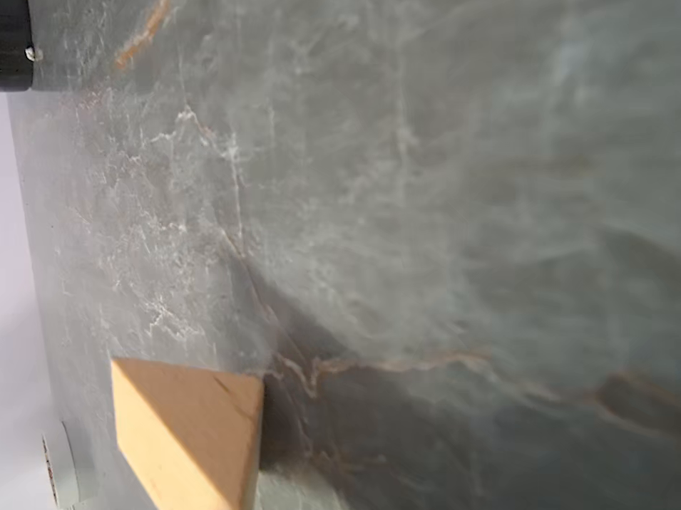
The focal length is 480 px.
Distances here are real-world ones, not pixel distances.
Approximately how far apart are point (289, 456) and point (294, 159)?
0.205 ft

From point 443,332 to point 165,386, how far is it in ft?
0.222

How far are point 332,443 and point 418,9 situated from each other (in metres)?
0.071

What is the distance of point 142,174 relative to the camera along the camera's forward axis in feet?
0.500

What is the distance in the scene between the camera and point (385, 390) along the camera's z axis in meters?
0.084

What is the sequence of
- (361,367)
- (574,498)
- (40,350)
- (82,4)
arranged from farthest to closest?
(40,350), (82,4), (361,367), (574,498)

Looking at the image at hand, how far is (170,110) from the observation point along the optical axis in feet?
0.426

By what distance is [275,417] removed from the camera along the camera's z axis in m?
0.112

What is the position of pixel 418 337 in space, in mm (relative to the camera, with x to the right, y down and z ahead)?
(11, 12, 77)

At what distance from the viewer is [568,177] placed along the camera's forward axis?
60 mm

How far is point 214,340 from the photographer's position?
0.130m

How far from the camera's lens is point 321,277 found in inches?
3.63

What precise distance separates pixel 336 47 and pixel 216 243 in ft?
0.185

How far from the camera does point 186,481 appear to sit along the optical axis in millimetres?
93

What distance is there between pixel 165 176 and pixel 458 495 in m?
0.109

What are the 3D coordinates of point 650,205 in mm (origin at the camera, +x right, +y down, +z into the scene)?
(28, -4, 55)

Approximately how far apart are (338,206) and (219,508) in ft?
0.185

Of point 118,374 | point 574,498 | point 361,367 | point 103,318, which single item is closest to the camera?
point 574,498

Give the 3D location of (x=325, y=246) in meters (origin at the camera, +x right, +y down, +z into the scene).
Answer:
(-0.004, -0.001, 0.090)

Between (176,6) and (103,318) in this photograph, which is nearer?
(176,6)

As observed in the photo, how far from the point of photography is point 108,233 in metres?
0.197

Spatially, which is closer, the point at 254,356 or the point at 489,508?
the point at 489,508

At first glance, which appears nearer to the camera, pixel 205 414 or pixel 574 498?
pixel 574 498
